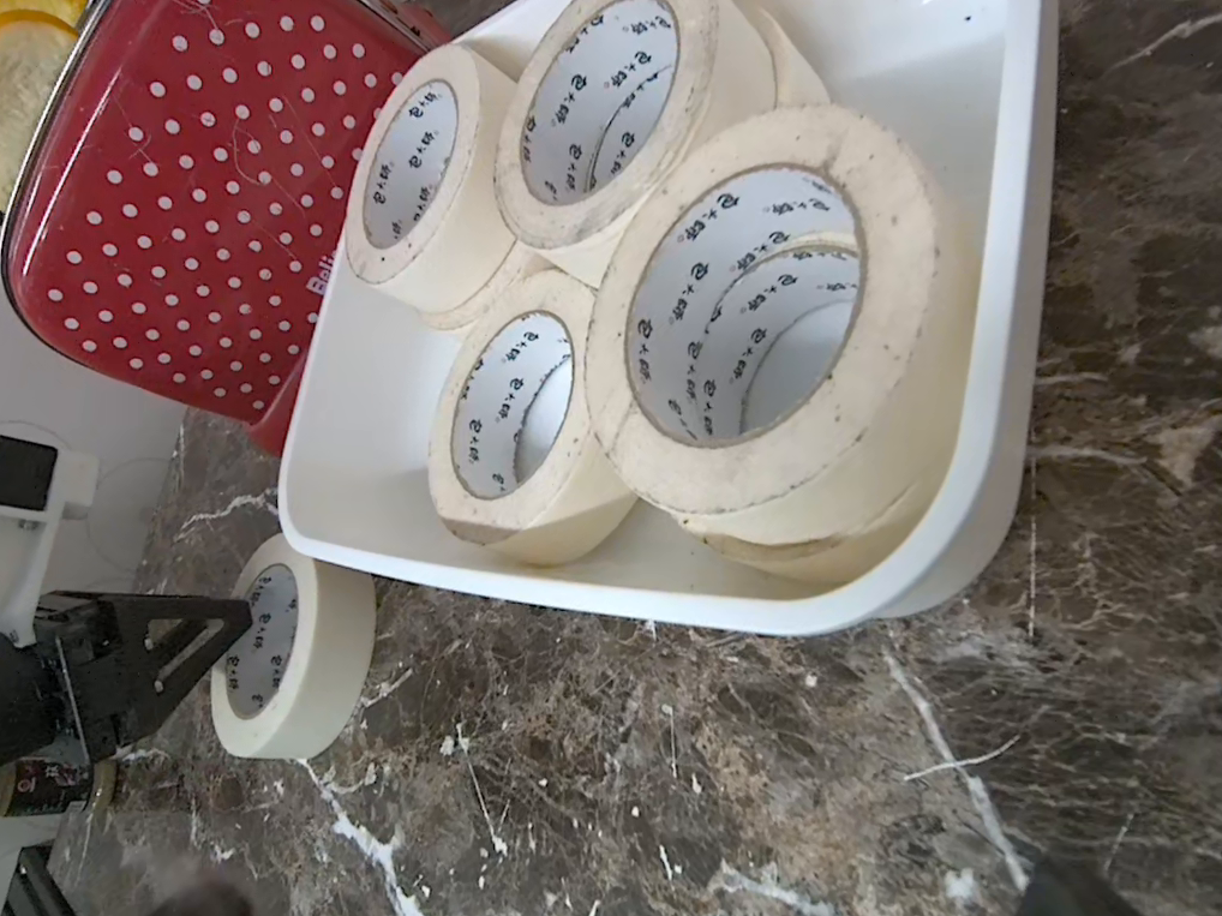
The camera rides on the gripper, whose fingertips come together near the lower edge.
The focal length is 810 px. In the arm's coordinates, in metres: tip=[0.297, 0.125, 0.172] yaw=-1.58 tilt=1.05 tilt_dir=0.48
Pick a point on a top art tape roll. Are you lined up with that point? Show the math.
Top art tape roll: pixel (646, 69)
Where the gripper would land, going straight down: (1042, 870)
Gap right in the picture ≈ -0.092 m
Gap up in the picture ≈ 0.281 m
Picture right, in the arm's axes = (cos(yaw), sin(yaw)) = (cos(-1.58), sin(-1.58)) = (-0.009, -1.000)
Picture up, in the arm's axes = (-sin(yaw), cos(yaw)) = (1.000, -0.009)
Move = gap right × picture right + gap up × picture up = -0.092 × (-0.009, -1.000) + 0.281 × (1.000, -0.009) = (0.282, 0.089) m
Target = tip + move = (0.297, 0.125) + (0.282, 0.089) = (0.579, 0.214) m
Distance to move = √(0.282² + 0.089²) = 0.296 m
Lined up (within 0.02 m)? 0.296 ≥ 0.02, so no
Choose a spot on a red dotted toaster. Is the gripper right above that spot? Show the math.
Red dotted toaster: pixel (238, 63)
Where the gripper would land, going straight down: (1042, 870)
Gap right in the picture ≈ -0.284 m
Gap up in the picture ≈ 0.337 m
Picture right, in the arm's axes = (cos(yaw), sin(yaw)) = (cos(-1.58), sin(-1.58)) = (-0.009, -1.000)
Picture up, in the arm's axes = (-sin(yaw), cos(yaw)) = (1.000, -0.009)
Move = gap right × picture right + gap up × picture up = -0.284 × (-0.009, -1.000) + 0.337 × (1.000, -0.009) = (0.340, 0.281) m
Target = tip + move = (0.297, 0.125) + (0.340, 0.281) = (0.637, 0.406) m
Distance to move = √(0.340² + 0.281²) = 0.441 m
Lined up (within 0.02 m)? 0.441 ≥ 0.02, so no
